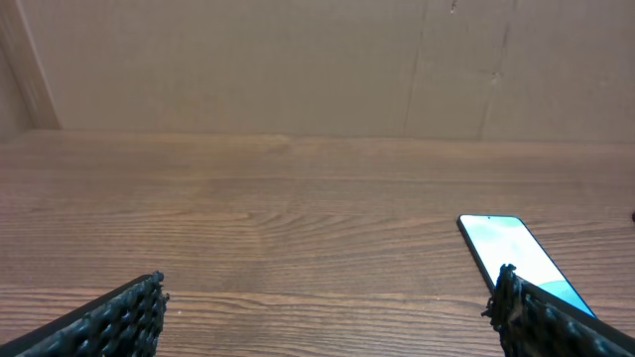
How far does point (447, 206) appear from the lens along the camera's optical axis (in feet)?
1.398

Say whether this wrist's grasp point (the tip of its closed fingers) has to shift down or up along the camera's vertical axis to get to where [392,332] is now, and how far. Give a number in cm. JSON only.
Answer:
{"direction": "down", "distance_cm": 9.4}

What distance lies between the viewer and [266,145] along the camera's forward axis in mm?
580

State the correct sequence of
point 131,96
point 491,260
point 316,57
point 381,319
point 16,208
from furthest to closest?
1. point 131,96
2. point 316,57
3. point 16,208
4. point 491,260
5. point 381,319

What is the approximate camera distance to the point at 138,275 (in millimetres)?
314

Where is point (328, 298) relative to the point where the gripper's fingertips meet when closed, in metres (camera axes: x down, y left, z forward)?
(0.076, -0.011, 0.200)

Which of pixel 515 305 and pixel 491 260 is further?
pixel 491 260

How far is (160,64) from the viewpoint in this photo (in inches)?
22.39

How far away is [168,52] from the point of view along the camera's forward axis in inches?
21.95

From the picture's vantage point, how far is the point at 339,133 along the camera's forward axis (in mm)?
625

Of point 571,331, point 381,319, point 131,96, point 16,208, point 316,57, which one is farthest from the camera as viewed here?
point 131,96

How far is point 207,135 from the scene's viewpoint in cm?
61.6

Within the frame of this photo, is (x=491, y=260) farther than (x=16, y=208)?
No

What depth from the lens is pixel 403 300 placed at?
29.5cm

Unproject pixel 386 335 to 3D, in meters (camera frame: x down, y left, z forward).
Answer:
(0.129, -0.056, 0.265)

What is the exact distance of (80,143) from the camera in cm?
57.6

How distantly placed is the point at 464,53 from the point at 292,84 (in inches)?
11.98

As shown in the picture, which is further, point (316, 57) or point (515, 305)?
point (316, 57)

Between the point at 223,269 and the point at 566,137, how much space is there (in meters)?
0.676

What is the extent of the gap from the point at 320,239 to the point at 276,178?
15.2 centimetres

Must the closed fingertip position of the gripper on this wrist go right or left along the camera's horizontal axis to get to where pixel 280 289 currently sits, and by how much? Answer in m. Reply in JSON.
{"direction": "left", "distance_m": 0.035}

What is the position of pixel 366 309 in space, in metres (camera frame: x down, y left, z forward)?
(0.116, -0.043, 0.287)

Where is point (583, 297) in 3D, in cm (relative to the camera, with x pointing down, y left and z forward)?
(11.2, -25.0, 30.1)

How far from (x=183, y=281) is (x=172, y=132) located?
396mm

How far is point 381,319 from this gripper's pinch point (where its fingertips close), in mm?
210

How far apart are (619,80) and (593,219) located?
33.9cm

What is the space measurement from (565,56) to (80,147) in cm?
86.0
